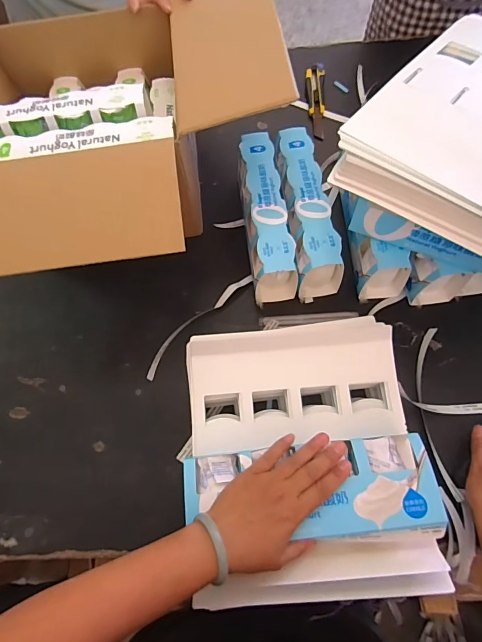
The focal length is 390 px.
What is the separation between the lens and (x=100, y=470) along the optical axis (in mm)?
547

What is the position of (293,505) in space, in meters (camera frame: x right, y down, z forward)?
(0.053, 0.187, 0.392)

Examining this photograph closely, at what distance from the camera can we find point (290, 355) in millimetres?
524

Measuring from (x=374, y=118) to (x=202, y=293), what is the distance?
0.349 metres

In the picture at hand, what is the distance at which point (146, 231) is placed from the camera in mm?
486

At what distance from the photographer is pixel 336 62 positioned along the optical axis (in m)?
0.817

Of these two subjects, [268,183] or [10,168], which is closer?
[10,168]

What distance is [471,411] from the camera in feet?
1.779

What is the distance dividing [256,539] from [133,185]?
0.435 meters

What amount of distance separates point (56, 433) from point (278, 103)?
54.8cm

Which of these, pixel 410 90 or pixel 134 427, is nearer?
pixel 410 90

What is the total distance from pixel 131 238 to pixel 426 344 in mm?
447

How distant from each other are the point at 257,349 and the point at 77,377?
0.963ft

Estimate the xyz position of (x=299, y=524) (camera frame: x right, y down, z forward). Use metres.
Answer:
(0.059, 0.206, 0.391)

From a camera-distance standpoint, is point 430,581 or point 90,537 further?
point 90,537

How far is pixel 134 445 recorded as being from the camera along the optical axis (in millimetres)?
558

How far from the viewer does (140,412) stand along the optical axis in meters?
0.575

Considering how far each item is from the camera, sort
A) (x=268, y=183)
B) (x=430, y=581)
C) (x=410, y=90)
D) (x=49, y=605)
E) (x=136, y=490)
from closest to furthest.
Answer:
(x=49, y=605)
(x=430, y=581)
(x=410, y=90)
(x=136, y=490)
(x=268, y=183)

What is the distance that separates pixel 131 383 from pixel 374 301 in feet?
1.312

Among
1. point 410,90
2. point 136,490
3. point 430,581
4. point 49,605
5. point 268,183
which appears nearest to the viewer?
point 49,605

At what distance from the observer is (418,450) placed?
0.431 metres

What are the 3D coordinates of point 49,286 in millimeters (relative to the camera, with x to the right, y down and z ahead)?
(-325, -59, 654)

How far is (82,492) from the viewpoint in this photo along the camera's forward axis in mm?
537
